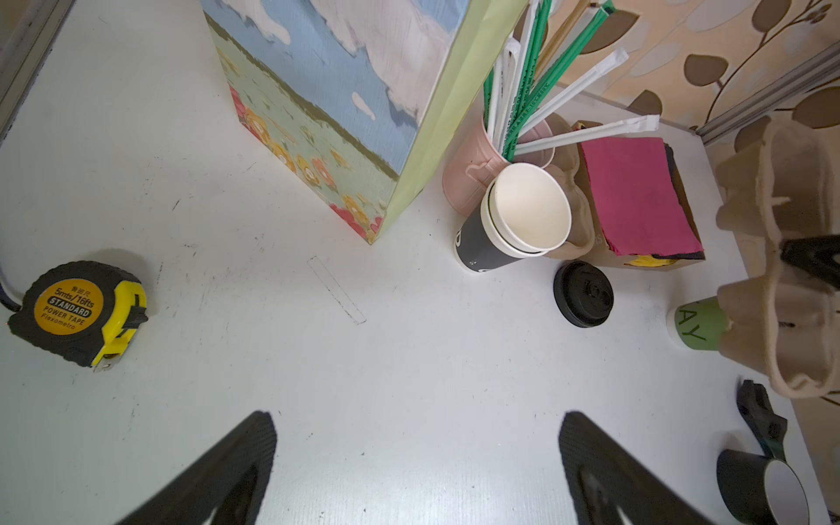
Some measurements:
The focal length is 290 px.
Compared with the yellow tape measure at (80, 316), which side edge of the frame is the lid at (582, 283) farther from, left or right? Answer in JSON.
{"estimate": "left"}
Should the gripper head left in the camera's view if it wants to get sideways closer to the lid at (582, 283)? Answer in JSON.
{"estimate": "no"}
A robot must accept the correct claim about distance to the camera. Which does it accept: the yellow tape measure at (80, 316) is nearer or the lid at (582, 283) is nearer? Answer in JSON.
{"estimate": "the yellow tape measure is nearer"}
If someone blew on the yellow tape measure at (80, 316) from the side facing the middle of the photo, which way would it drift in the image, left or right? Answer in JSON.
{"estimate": "left"}
